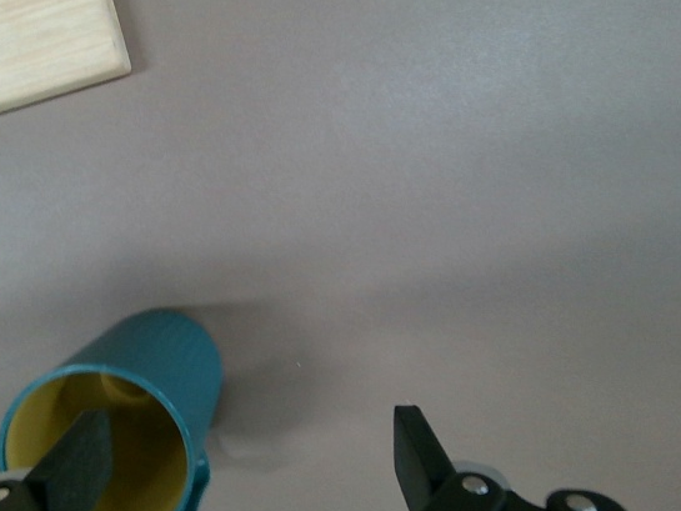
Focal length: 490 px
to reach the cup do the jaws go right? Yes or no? No
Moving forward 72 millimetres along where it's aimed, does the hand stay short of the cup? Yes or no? No
